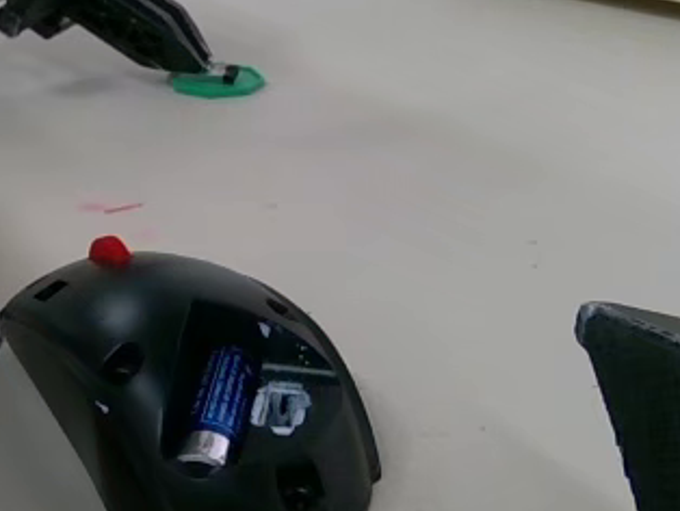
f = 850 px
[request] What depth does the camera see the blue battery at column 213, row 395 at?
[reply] 6.8 inches.
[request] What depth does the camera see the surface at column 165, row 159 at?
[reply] 13.3 inches.
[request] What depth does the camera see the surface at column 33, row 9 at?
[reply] 15.7 inches.
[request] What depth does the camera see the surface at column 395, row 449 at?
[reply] 7.8 inches.
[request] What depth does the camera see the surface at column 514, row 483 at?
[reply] 7.6 inches.
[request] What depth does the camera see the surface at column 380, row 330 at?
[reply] 9.4 inches.
